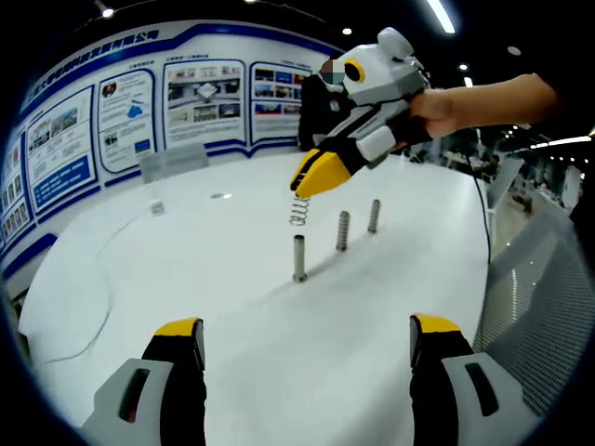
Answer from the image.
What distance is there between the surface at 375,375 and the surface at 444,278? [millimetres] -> 176mm.
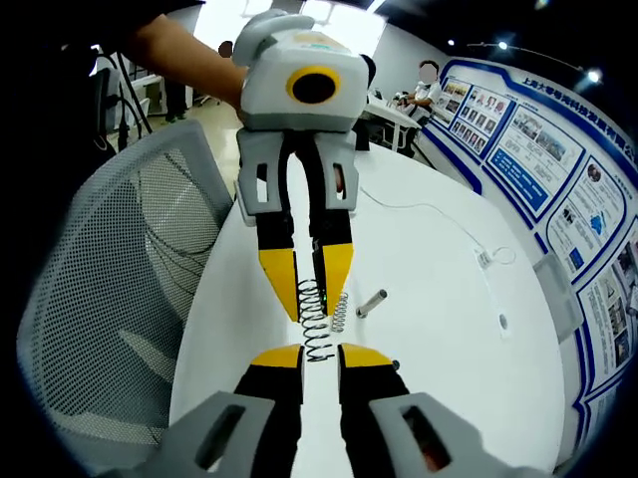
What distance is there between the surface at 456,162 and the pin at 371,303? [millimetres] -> 3472mm.
